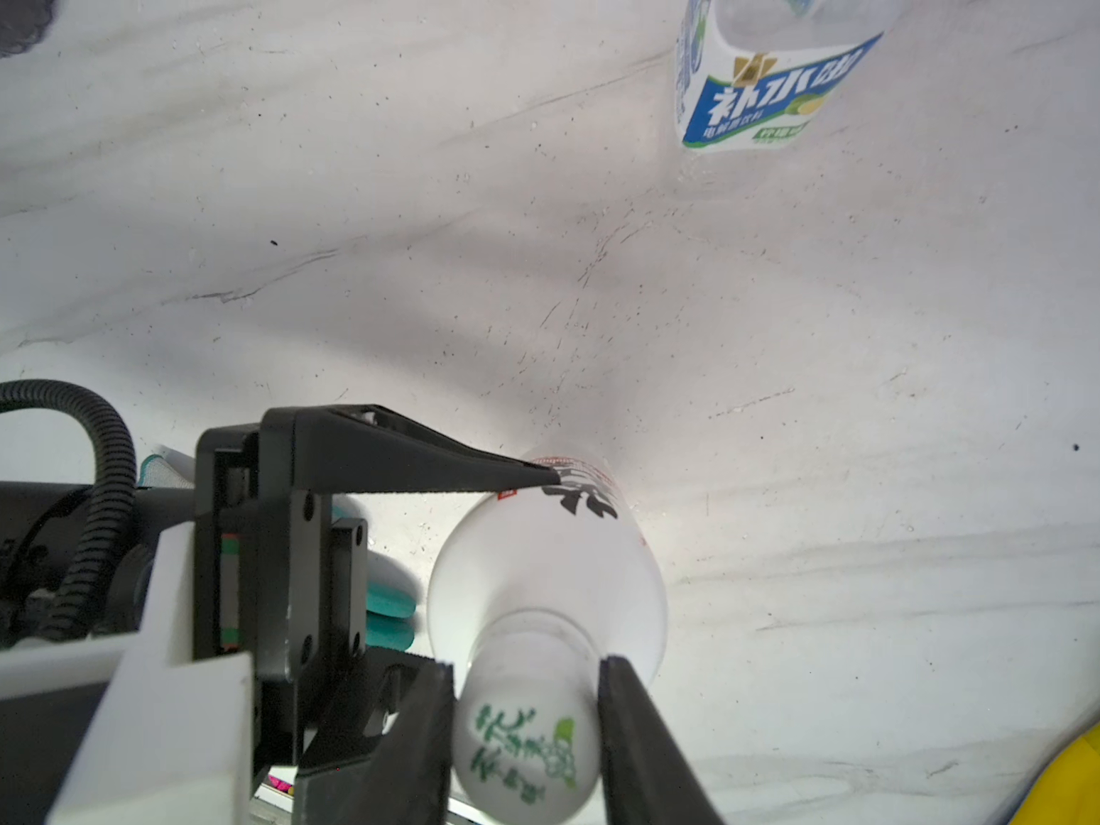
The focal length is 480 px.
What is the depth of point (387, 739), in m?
0.073
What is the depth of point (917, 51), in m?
0.288
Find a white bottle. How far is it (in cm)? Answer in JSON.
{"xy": [546, 597], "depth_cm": 11.8}
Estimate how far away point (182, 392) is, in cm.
35.7
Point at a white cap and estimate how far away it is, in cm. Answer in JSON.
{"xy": [527, 728], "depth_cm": 8.4}
